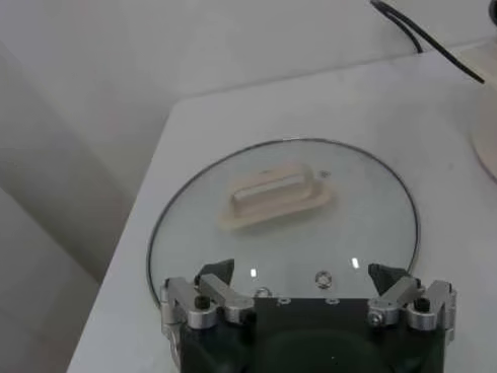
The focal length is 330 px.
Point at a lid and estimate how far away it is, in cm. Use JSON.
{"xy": [297, 208], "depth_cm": 32.0}
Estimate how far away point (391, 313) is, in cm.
15.0
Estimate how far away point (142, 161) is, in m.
0.694
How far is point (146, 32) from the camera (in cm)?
53.5
